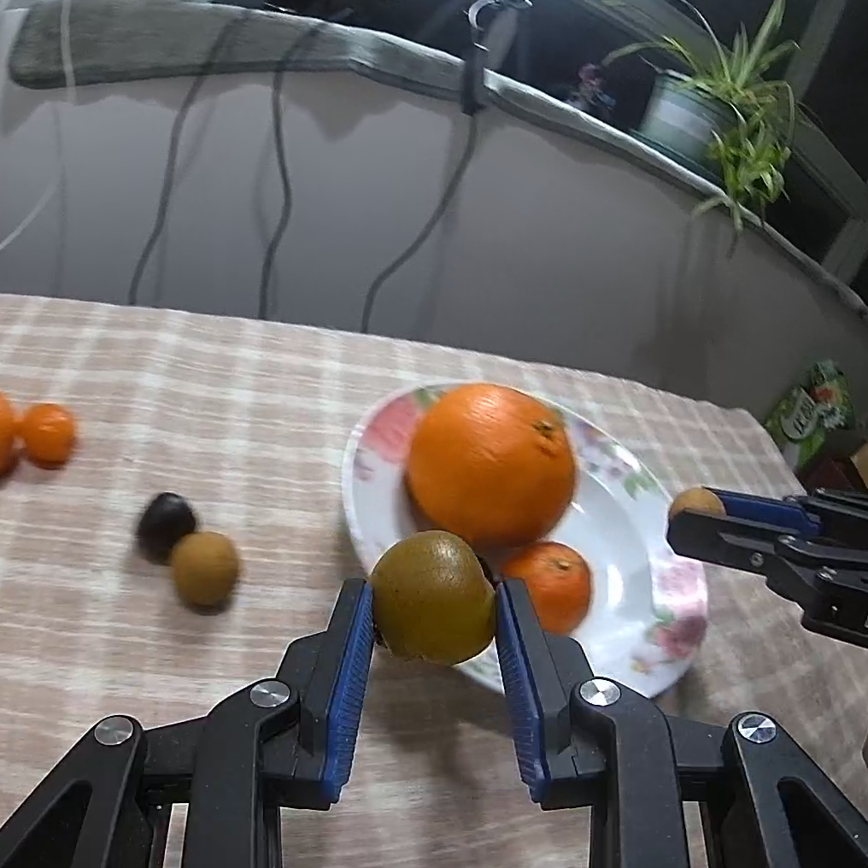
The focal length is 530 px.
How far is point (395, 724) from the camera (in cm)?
16.4
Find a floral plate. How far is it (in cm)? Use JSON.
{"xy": [625, 576], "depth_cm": 24.1}
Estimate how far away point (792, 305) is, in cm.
63.2
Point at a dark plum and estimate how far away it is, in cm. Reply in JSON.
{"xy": [166, 526], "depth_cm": 16.9}
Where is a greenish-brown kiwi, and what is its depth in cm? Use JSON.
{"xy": [435, 597], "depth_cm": 11.4}
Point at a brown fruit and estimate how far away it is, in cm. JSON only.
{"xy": [204, 569], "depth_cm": 16.1}
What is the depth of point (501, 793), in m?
0.15
